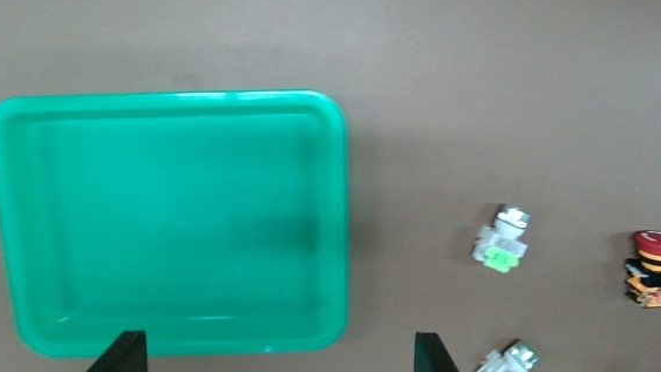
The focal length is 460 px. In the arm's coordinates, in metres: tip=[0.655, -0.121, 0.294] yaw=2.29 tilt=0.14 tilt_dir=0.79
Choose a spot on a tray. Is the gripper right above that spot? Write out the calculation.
Tray: at (165, 212)
Spot straight below the gripper: (296, 165)
Gap right in the image: about -0.136 m
Gap up in the image: about -0.046 m
Image right, in the arm's axes = (cos(yaw), sin(yaw)) = (cos(2.29), sin(2.29)) = (-0.659, 0.752)
Image up, in the arm's axes = (-sin(yaw), cos(yaw)) = (-0.752, -0.659)
Move = gap right * image right + gap up * image up = -0.136 * (-0.659, 0.752) + (-0.046) * (-0.752, -0.659) = (0.124, -0.072) m
Goal = tip + move = (0.655, -0.121) + (0.124, -0.072) = (0.779, -0.193) m
Length of the move = sqrt(0.124^2 + (-0.072)^2) = 0.143 m
Lined up (within 0.02 m)? 0.143 >= 0.02, so no
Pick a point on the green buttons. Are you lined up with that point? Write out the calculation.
Green buttons: at (502, 236)
Spot straight below the gripper: (296, 165)
Gap right in the image: about 0.205 m
Gap up in the image: about -0.074 m
Image right, in the arm's axes = (cos(yaw), sin(yaw)) = (cos(2.29), sin(2.29)) = (-0.659, 0.752)
Image up, in the arm's axes = (-sin(yaw), cos(yaw)) = (-0.752, -0.659)
Move = gap right * image right + gap up * image up = 0.205 * (-0.659, 0.752) + (-0.074) * (-0.752, -0.659) = (-0.079, 0.203) m
Goal = tip + move = (0.655, -0.121) + (-0.079, 0.203) = (0.576, 0.082) m
Length of the move = sqrt((-0.079)^2 + 0.203^2) = 0.218 m
Lined up (within 0.02 m)? 0.218 >= 0.02, so no
